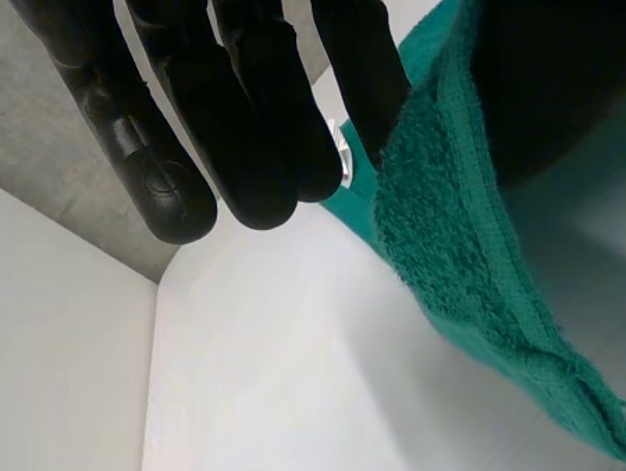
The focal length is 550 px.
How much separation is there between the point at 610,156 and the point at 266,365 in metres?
0.220

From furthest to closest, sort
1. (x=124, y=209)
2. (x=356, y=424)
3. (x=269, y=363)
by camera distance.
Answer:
(x=124, y=209), (x=269, y=363), (x=356, y=424)

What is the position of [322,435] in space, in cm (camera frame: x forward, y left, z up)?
(25.2, -0.4, -9.2)

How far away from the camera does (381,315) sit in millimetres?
268

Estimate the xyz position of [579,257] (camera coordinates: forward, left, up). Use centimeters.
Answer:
(19.2, -9.5, -0.8)

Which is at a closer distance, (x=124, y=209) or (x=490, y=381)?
(x=490, y=381)

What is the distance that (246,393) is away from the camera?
13.17 inches

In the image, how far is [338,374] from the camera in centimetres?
26.9

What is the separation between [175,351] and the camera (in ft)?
1.601

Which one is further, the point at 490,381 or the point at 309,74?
the point at 309,74

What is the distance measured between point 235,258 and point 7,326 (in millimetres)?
195

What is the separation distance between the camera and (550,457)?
16.1cm

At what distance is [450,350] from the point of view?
0.218m

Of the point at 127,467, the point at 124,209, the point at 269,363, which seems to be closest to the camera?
the point at 269,363

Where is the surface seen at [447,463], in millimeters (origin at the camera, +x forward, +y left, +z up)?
(189, -47, -79)

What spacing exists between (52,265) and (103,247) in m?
0.121

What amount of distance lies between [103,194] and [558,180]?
0.564 meters

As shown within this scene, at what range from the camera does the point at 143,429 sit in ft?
1.487

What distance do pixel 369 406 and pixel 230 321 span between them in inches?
8.15

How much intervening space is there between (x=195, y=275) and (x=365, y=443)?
37.7 centimetres

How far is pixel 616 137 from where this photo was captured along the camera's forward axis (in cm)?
21.0

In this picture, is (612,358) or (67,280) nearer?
(612,358)

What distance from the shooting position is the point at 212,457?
0.325m
